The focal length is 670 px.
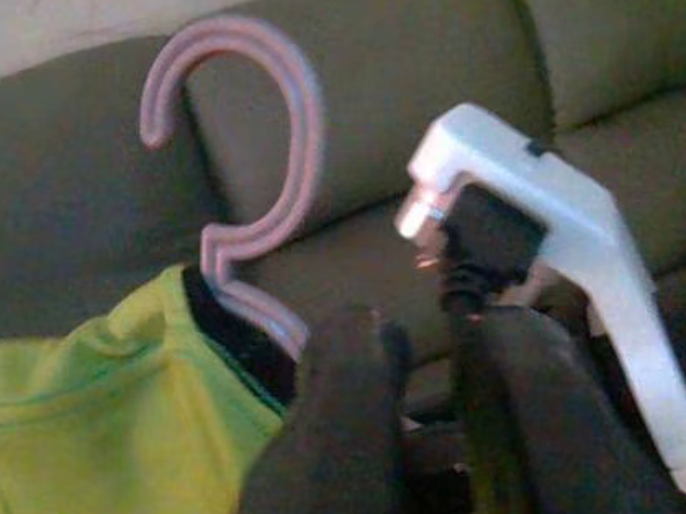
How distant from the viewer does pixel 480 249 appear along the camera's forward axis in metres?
0.134

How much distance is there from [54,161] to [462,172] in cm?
86.7

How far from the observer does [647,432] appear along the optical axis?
0.443 feet

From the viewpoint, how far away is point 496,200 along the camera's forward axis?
0.446ft

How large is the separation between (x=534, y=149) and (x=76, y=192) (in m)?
0.844

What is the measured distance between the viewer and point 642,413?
135 millimetres

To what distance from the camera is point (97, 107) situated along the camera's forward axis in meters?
0.914

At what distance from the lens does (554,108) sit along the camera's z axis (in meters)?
0.945

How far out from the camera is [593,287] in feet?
0.442

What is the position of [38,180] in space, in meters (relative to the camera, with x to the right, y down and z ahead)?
(-0.395, -0.098, 0.895)

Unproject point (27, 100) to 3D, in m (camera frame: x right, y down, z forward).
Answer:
(-0.414, -0.204, 0.913)

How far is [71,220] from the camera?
89.4 cm

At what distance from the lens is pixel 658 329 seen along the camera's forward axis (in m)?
0.136

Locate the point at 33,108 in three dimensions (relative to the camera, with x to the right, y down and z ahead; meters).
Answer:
(-0.405, -0.193, 0.910)

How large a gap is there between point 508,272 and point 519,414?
70 mm
